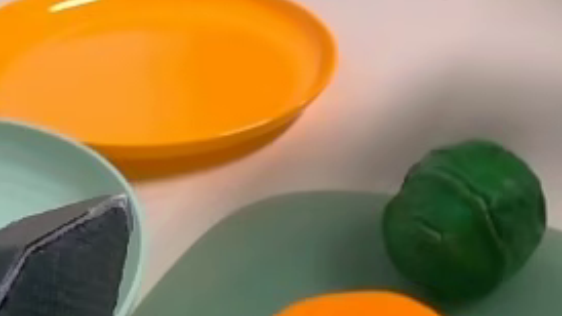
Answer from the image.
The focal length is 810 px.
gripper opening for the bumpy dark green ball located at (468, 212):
60 mm
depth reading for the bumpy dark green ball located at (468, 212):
281 mm
